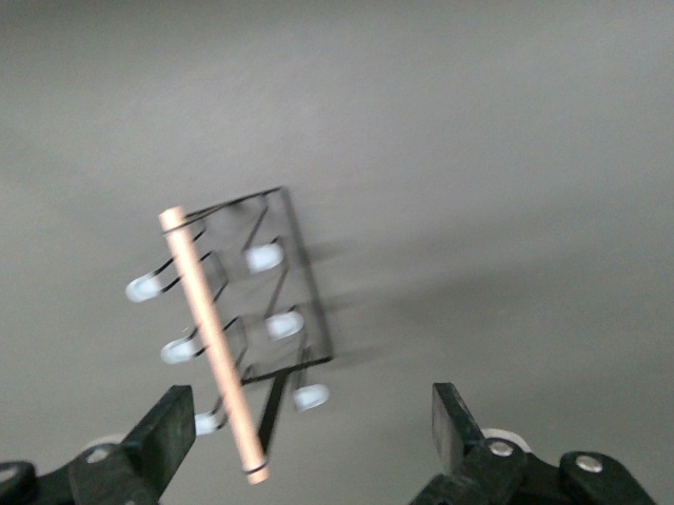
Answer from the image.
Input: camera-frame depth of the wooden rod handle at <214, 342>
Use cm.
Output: 33.0 centimetres
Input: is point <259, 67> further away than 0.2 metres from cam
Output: Yep
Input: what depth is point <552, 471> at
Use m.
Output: 0.103 metres
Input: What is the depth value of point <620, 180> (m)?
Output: 0.475 metres
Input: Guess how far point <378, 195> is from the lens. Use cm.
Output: 47.6 centimetres
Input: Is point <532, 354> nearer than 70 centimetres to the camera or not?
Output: Yep
